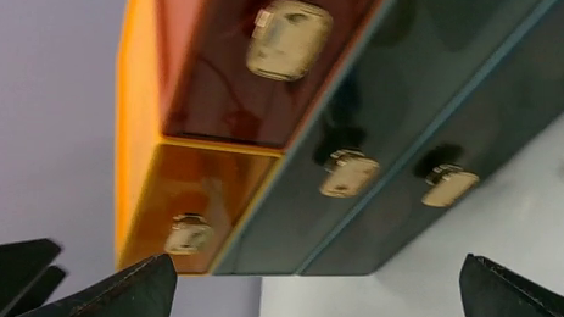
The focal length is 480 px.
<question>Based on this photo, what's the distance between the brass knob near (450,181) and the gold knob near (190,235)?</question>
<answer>17.9 centimeters</answer>
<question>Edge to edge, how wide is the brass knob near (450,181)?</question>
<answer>3.6 centimeters</answer>
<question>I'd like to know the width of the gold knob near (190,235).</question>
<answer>2.9 centimeters</answer>
